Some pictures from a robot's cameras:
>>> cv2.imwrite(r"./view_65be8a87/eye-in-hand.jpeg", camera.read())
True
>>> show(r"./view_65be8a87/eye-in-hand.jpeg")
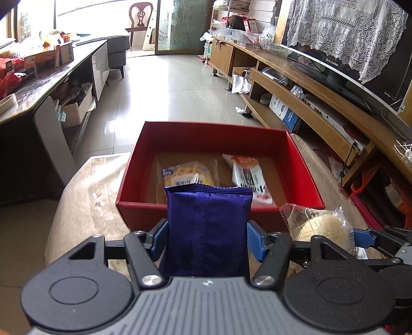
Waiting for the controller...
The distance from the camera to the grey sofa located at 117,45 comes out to 112 cm.
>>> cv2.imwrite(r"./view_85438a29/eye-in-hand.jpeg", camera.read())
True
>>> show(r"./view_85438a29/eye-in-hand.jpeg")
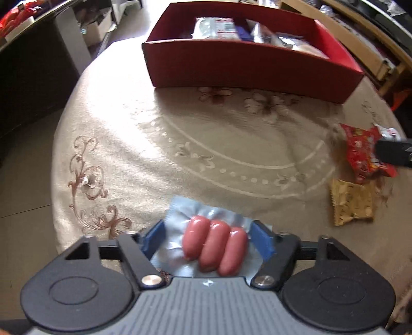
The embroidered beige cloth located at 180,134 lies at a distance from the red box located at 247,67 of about 11 cm.
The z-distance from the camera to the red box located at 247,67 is 19 cm.
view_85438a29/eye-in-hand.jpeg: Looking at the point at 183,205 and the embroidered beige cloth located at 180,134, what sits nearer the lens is the point at 183,205.
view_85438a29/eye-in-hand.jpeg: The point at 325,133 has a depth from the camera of 20 cm.
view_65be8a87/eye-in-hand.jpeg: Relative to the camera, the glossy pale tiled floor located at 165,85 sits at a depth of 130 cm.
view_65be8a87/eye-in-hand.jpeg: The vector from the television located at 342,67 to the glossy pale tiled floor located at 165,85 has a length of 119 cm.
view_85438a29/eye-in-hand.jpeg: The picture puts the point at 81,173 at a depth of 17 cm.
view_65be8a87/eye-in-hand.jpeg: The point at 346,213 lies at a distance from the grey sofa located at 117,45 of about 171 cm.
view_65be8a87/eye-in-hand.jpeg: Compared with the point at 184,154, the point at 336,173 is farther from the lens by 27 cm.
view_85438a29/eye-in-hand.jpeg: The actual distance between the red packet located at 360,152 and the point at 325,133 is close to 5 cm.
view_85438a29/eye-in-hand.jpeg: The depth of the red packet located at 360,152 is 17 cm.
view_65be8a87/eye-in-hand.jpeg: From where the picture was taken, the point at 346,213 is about 32 cm away.
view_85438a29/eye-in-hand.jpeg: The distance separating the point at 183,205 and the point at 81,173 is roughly 12 cm.
